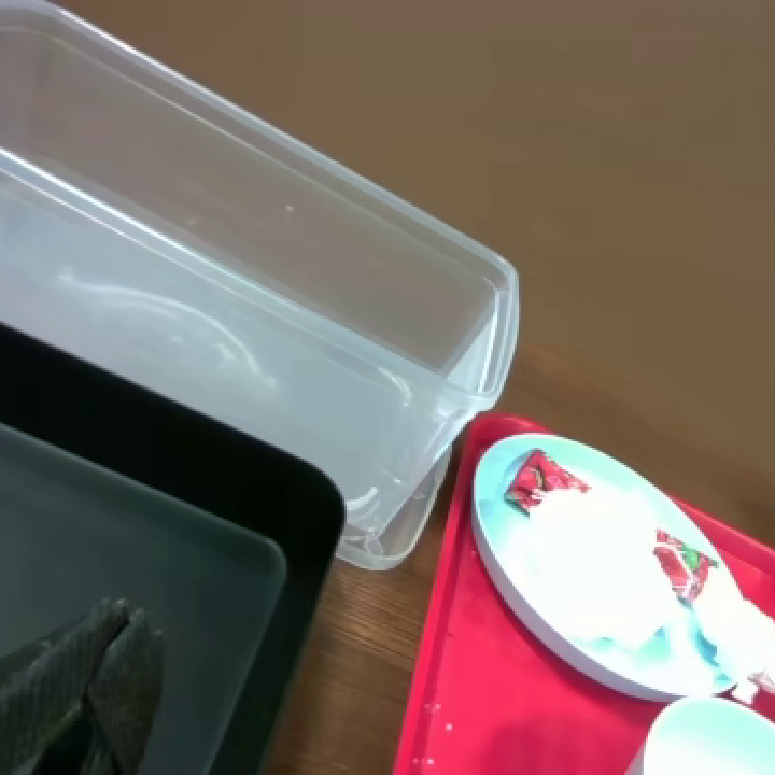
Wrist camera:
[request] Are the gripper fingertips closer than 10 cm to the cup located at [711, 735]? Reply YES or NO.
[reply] NO
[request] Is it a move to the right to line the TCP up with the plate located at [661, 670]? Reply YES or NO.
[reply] YES
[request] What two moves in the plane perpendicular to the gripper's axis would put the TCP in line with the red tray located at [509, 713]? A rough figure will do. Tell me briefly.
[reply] Move 0.01 m to the right and 0.18 m down.
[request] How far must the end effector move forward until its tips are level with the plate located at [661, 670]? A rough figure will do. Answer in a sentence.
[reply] Only counting the approach direction, the plate located at [661, 670] is forward of the fingertip plane by 0.18 m.
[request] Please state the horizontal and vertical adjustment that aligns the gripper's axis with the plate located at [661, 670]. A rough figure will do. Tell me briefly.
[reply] Shift 0.08 m to the right and 0.21 m down.
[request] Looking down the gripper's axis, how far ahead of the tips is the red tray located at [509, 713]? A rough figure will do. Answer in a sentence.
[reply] Ignoring sideways offset, the red tray located at [509, 713] is ahead of the fingertips along the tool axis by 0.14 m.
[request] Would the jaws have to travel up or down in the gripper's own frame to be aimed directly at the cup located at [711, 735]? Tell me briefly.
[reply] Go down.
